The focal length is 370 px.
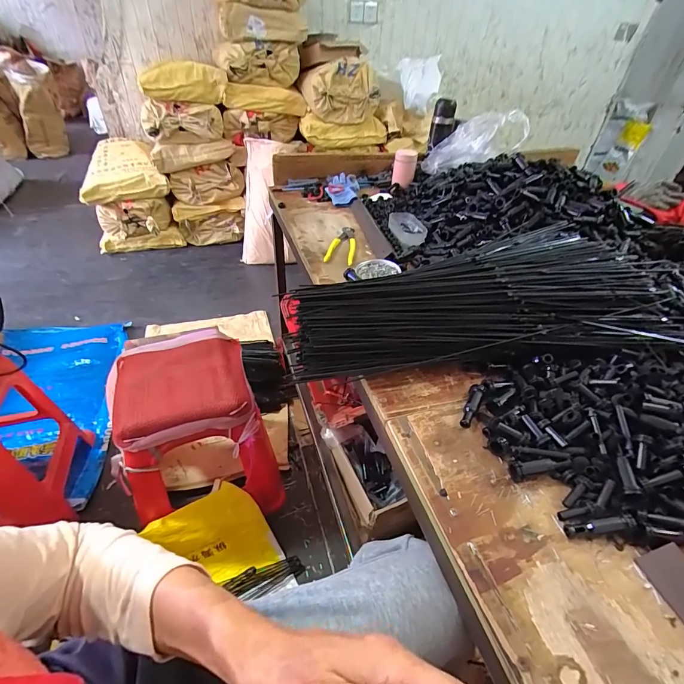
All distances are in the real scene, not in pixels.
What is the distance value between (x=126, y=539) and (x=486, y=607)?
327 mm

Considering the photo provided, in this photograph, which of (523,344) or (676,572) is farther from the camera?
(523,344)

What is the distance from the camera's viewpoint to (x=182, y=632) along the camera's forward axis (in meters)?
0.25

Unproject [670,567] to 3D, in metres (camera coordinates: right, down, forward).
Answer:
(0.309, 0.212, 0.350)

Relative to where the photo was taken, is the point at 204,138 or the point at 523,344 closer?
the point at 523,344

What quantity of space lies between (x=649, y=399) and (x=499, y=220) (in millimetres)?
483

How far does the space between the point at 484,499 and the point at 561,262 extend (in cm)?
39.9

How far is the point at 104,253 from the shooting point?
211.3 centimetres

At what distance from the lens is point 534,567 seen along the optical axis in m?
0.36

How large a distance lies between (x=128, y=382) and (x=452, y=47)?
259.0 cm

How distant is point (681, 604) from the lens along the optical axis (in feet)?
1.11

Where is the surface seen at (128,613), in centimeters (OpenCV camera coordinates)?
(-16.2, 20.7, 28.3)

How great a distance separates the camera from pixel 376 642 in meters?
0.20

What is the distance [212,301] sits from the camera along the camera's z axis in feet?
6.01

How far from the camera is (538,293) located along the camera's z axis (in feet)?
1.81

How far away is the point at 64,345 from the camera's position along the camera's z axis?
1561 mm

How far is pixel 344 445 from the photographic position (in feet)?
3.45

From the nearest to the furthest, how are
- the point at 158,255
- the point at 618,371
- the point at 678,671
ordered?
the point at 678,671
the point at 618,371
the point at 158,255

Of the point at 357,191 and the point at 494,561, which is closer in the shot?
the point at 494,561

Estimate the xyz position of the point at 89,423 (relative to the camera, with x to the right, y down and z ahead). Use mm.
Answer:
(-860, 276, 1268)

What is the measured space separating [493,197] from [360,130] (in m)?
1.34

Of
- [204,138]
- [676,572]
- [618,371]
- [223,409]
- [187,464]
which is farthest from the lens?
[204,138]

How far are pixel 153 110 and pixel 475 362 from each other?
2057mm
